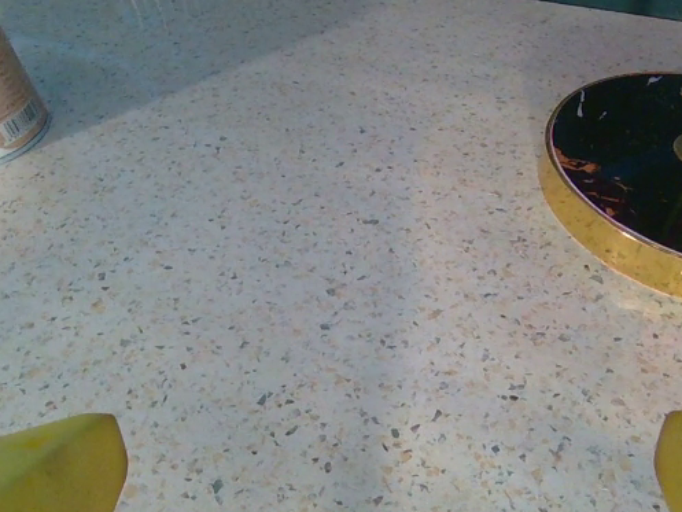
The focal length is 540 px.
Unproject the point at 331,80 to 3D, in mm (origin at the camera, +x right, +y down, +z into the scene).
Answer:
(-6, -113, 342)

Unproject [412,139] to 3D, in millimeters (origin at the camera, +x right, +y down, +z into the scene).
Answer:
(40, -64, 293)

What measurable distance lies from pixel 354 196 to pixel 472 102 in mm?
109

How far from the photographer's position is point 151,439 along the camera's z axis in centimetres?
18.6

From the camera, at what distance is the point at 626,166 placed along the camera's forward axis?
0.235 meters

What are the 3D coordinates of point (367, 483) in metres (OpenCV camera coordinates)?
(0.008, 0.072, 0.170)

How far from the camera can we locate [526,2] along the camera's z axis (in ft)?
1.343

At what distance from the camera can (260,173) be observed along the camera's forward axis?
281 mm

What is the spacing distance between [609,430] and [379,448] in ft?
0.253

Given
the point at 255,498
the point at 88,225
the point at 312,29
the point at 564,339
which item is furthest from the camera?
the point at 312,29

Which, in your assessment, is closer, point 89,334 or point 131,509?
point 131,509

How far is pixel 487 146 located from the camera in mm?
284

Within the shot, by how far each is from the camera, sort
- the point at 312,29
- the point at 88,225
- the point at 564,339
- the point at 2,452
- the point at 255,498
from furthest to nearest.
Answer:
the point at 312,29, the point at 88,225, the point at 564,339, the point at 255,498, the point at 2,452

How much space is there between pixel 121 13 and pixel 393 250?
13.46 inches

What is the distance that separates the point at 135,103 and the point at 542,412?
291 mm

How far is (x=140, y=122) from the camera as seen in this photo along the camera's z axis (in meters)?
0.322

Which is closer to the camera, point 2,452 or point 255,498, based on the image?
point 2,452

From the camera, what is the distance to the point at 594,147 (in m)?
0.245

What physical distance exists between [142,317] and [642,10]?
41.4 centimetres

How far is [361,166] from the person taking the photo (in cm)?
27.9

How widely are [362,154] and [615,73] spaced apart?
0.594 ft

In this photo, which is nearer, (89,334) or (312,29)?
(89,334)

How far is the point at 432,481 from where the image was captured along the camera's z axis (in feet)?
0.552
